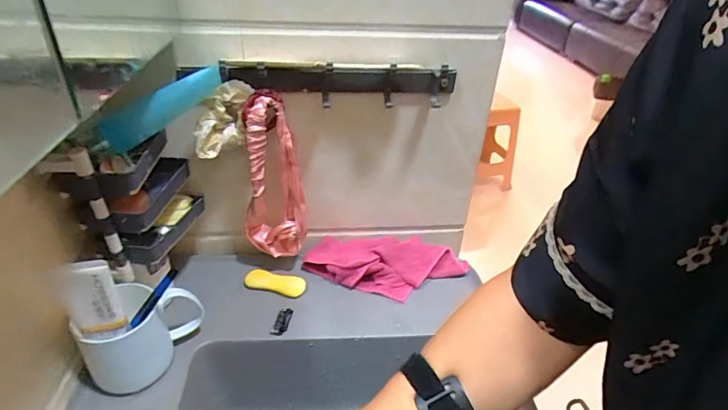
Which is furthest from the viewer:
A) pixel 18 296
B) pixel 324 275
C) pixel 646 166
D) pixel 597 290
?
pixel 324 275

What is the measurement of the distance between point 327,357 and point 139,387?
0.219m

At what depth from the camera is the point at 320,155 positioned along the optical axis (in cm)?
61.6

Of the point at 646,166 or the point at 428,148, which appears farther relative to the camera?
the point at 428,148

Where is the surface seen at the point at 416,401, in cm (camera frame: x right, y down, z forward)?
(3.9, 14.7, 33.1)

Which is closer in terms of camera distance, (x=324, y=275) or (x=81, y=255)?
(x=81, y=255)

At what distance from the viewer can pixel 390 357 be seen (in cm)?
58.1

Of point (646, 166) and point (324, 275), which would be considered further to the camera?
point (324, 275)

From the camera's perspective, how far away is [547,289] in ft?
1.032

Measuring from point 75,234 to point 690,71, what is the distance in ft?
1.820

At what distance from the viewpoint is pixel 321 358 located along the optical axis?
1.888ft

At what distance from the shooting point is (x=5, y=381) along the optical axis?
0.415 m

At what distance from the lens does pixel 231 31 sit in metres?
0.512

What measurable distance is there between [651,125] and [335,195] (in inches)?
17.97

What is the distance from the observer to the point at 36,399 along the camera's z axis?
0.435 meters

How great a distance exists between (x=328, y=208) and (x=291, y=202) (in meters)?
0.074

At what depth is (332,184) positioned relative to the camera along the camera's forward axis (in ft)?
2.104

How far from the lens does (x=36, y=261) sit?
442 millimetres

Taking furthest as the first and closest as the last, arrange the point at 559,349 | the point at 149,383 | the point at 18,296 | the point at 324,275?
1. the point at 324,275
2. the point at 149,383
3. the point at 18,296
4. the point at 559,349

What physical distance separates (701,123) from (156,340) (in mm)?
500

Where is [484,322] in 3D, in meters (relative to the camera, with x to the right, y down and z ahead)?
(0.093, 0.091, 0.340)

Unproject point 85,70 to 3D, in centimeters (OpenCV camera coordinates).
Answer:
(-30.3, -14.7, 48.1)
